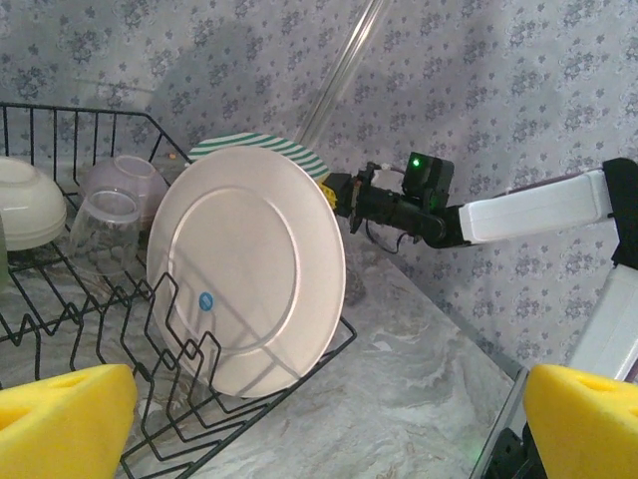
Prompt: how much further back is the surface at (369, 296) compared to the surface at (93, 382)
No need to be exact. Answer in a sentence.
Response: The additional distance from the camera to the surface at (369, 296), beyond the surface at (93, 382), is 635 mm.

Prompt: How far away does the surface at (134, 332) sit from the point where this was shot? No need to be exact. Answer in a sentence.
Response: The distance from the camera to the surface at (134, 332) comes out to 436 mm.

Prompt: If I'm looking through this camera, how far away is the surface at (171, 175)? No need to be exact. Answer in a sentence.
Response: By my estimate, the surface at (171, 175) is 701 mm from the camera.

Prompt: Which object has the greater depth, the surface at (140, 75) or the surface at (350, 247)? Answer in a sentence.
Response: Comparing how far the surface at (140, 75) and the surface at (350, 247) are from the camera, the farther is the surface at (350, 247).

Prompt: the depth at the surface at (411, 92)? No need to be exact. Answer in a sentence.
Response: The distance from the camera to the surface at (411, 92) is 852 mm.

